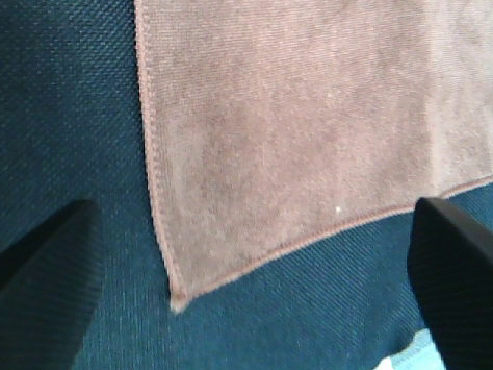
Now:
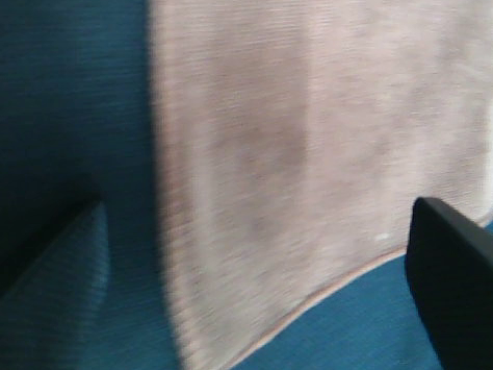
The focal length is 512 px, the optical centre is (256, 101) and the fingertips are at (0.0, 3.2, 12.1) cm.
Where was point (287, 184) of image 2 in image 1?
[247, 160]
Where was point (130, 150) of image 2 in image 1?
[119, 125]
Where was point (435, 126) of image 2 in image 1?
[377, 119]
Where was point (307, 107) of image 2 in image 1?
[260, 100]
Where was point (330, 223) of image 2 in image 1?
[288, 194]
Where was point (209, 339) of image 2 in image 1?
[183, 267]
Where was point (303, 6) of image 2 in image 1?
[250, 24]
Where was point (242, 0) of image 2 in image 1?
[199, 20]
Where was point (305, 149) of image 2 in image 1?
[261, 133]
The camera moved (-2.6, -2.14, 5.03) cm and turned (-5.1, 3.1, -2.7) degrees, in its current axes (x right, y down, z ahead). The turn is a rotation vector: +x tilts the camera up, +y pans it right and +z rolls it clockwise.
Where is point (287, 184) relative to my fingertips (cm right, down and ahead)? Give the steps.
In image 1: (247, 160)
Lens distortion: small
Corrected for the turn = (247, 160) rotated by (5.1, -3.1, 2.7) degrees = (218, 113)
Parallax in y = 113 − 184 = -71 px
Pixels from centre = 113 − 101 = 12 px
Depth = (focal length × move down − pixels from centre × move ahead) / parallax = (512 × (-2.14) − 12 × 5.03) / (-71) = (-1095.68 − 60.36) / (-71) = -1156.04 / (-71) = 16.3 cm
Right of the camera = (x − centre x) × depth / focal length = (287 − 256) × 16.3 / 512 = 1.0 cm
Down from the camera = (y − centre y) × depth / focal length = (184 − 101) × 16.3 / 512 = 2.6 cm
From the fingertips = (right, down, depth) − fingertips = (1.0, 2.6, 16.3) − (0.0, 3.2, 12.1) = (1.0, -0.6, 4.2) cm
Between the fingers? no
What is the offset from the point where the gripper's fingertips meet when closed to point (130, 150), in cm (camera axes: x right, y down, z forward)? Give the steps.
In image 1: (119, 125)
Lens distortion: small
Corrected for the turn = (119, 125) rotated by (5.1, -3.1, 2.7) degrees = (89, 72)
Parallax in y = 72 − 150 = -78 px
Pixels from centre = 72 − 101 = -29 px
Depth = (focal length × move down − pixels from centre × move ahead) / parallax = (512 × (-2.14) − (-29) × 5.03) / (-78) = (-1095.68 − (-145.87)) / (-78) = -949.81 / (-78) = 12.2 cm
Right of the camera = (x − centre x) × depth / focal length = (130 − 256) × 12.2 / 512 = -3.0 cm
Down from the camera = (y − centre y) × depth / focal length = (150 − 101) × 12.2 / 512 = 1.2 cm
From the fingertips = (right, down, depth) − fingertips = (-3.0, 1.2, 12.2) − (0.0, 3.2, 12.1) = (-3.0, -2.0, 0.1) cm
Between the fingers? maybe
